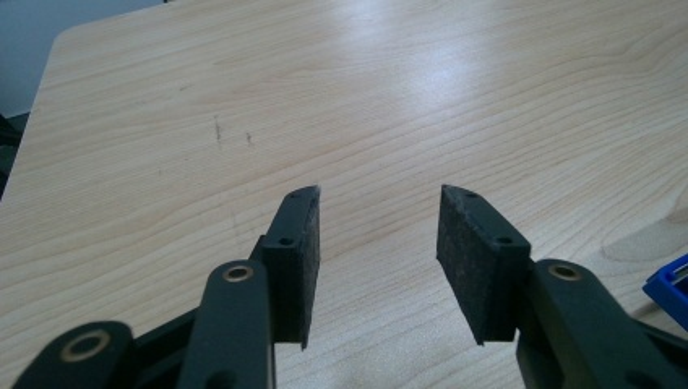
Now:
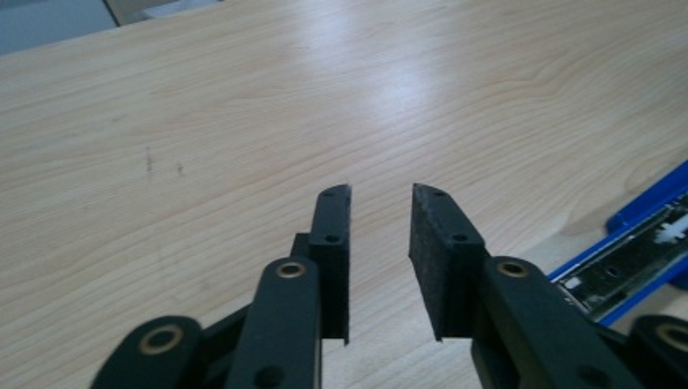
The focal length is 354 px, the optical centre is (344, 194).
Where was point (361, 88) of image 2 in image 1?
[430, 61]
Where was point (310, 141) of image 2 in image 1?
[381, 114]
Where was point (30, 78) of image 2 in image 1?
[100, 48]
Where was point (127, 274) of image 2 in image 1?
[204, 238]
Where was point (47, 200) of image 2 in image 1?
[124, 163]
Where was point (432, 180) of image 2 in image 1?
[514, 158]
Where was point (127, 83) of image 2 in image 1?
[191, 53]
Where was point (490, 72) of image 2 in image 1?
[573, 46]
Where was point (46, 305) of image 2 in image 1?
[130, 263]
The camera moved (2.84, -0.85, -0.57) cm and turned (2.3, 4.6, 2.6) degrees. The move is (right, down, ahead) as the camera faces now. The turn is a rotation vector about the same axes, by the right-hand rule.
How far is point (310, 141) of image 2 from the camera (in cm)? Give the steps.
Same point in image 1: (381, 114)
Lens distortion: small
Without the rotation = (381, 114) rotated by (-2.3, -4.6, -2.6) degrees = (349, 128)
Parallax in x = 349 − 310 = 39 px
Pixels from centre = 349 − 344 = 5 px
Depth = (focal length × move right − pixels from centre × move ahead) ÷ parallax = (354 × 2.84 − 5 × (-0.57)) ÷ 39 = (1005.36 − (-2.85)) ÷ 39 = 1008.21 ÷ 39 = 25.9 cm
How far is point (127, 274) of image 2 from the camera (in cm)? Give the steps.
Same point in image 1: (204, 238)
Lens distortion: small
Without the rotation = (204, 238) rotated by (-2.3, -4.6, -2.6) degrees = (172, 262)
Parallax in x = 172 − 127 = 45 px
Pixels from centre = 172 − 344 = -172 px
Depth = (focal length × move right − pixels from centre × move ahead) ÷ parallax = (354 × 2.84 − (-172) × (-0.57)) ÷ 45 = (1005.36 − 98.04) ÷ 45 = 907.32 ÷ 45 = 20.2 cm
